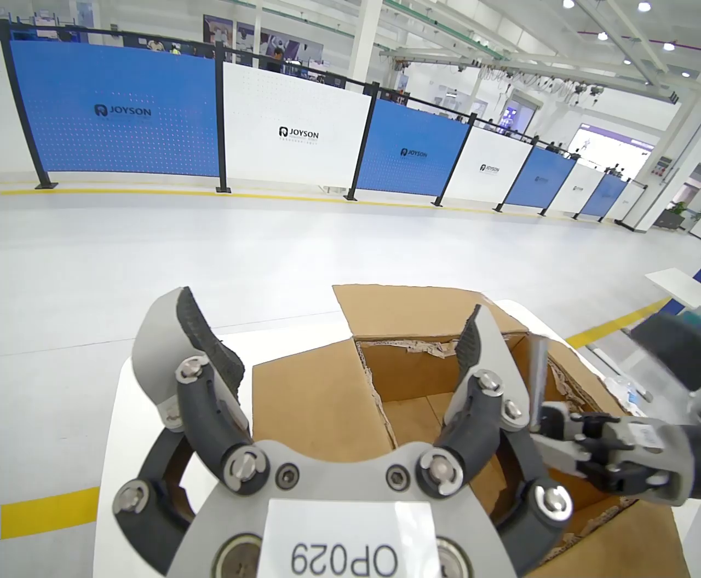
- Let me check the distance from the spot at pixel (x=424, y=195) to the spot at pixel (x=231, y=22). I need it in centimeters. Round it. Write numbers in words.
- four hundred thirty-five centimetres
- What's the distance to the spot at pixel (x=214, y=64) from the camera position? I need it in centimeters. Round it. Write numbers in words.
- one hundred ninety-three centimetres
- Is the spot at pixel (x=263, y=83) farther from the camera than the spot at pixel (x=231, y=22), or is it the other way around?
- the spot at pixel (x=231, y=22)
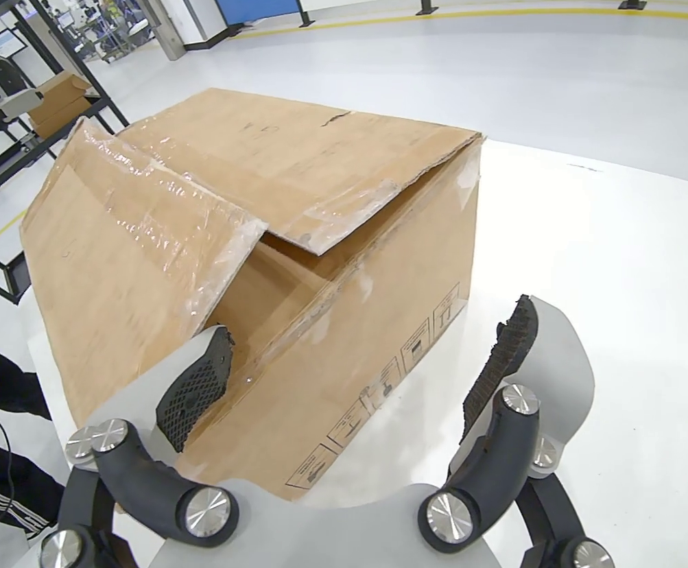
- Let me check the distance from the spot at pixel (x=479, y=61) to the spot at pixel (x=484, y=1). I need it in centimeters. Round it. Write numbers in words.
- ninety-six centimetres
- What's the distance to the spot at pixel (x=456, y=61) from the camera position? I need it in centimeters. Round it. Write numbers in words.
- one hundred eighty-nine centimetres
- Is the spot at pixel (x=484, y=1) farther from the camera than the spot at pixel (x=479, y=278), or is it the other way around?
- the spot at pixel (x=484, y=1)
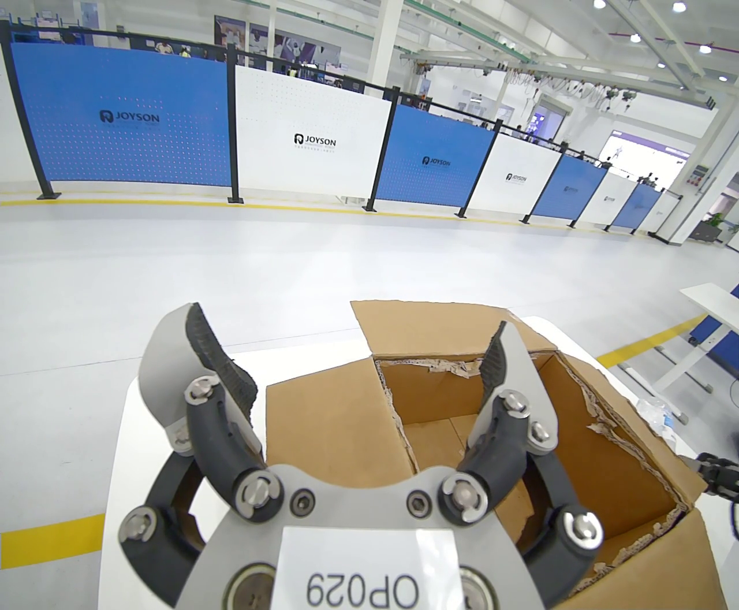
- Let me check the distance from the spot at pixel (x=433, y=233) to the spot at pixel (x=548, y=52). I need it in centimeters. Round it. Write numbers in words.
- five hundred sixty-six centimetres
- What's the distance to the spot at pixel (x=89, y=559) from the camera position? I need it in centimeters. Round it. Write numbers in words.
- sixty-four centimetres
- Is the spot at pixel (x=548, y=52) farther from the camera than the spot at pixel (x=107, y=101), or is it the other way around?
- the spot at pixel (x=548, y=52)
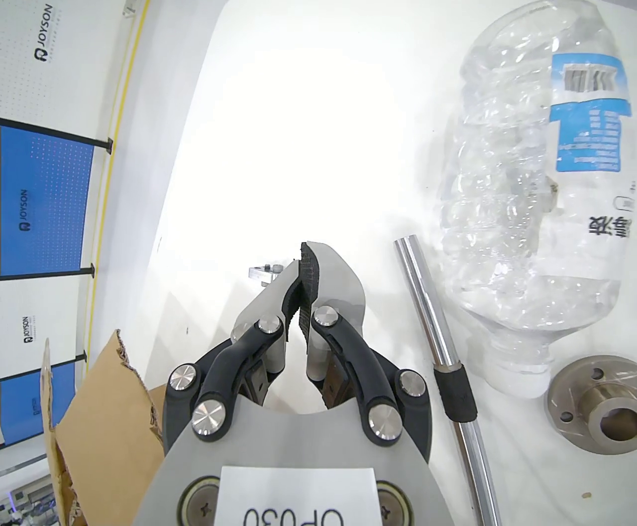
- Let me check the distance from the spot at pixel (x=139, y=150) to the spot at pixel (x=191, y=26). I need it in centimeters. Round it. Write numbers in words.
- ninety-five centimetres
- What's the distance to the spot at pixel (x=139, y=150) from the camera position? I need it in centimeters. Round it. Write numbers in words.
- one hundred eighty-one centimetres
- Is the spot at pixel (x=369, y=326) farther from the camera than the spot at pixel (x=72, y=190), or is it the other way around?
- the spot at pixel (x=72, y=190)
